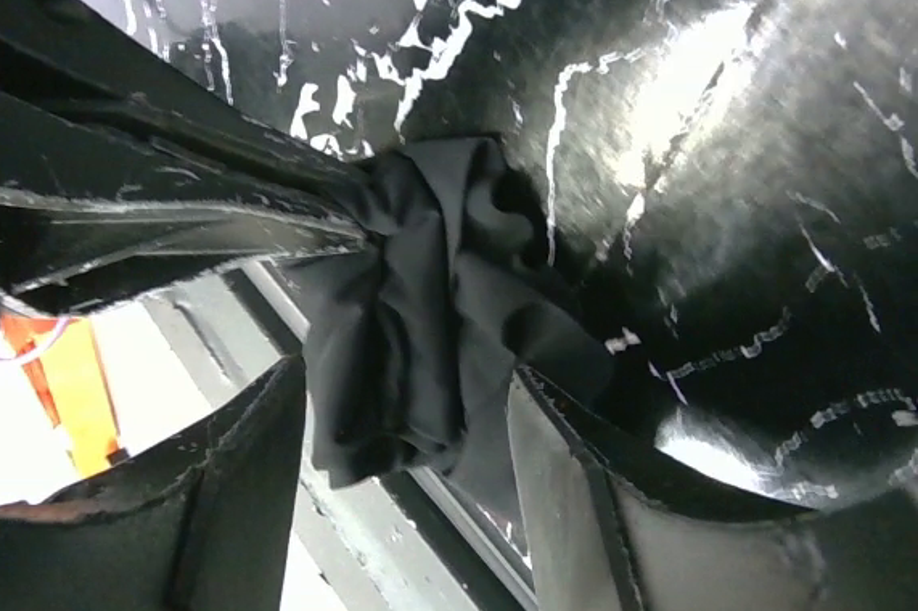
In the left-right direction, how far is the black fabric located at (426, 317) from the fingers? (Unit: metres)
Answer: 0.006 m right.
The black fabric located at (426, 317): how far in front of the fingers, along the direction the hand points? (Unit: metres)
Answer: ~0.017 m.
